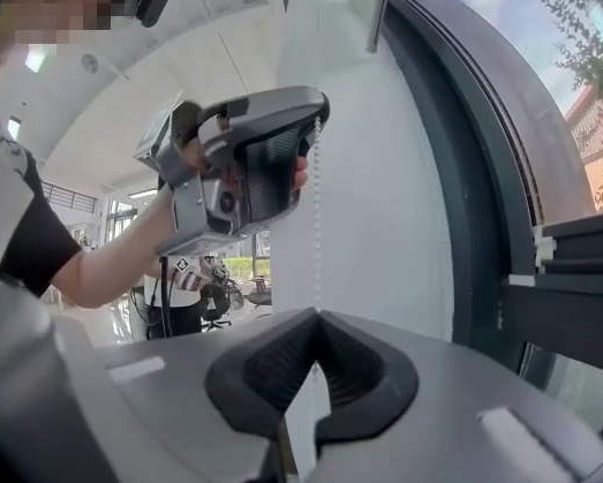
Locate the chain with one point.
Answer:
(317,224)

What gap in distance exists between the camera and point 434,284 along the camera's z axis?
17.5cm

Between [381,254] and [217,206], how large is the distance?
17.3 centimetres

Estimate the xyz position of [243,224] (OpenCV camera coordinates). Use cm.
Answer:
(-5.1, -1.5, 15.2)

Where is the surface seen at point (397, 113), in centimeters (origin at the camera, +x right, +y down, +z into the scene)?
(14.1, -19.1, 19.8)

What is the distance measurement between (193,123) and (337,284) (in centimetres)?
21.4

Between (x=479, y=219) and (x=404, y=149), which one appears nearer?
(x=479, y=219)

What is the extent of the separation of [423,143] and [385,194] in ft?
0.347

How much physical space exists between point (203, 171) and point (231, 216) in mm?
44

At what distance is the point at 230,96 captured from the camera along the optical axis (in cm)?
160.4

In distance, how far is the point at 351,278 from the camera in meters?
0.191

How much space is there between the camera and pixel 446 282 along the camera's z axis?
0.172m

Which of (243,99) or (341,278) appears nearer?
(243,99)

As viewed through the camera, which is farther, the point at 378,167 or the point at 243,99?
the point at 378,167

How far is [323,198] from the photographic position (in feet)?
0.666

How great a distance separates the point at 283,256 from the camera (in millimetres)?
205

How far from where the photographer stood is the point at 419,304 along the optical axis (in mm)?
176

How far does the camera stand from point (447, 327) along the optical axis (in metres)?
0.167
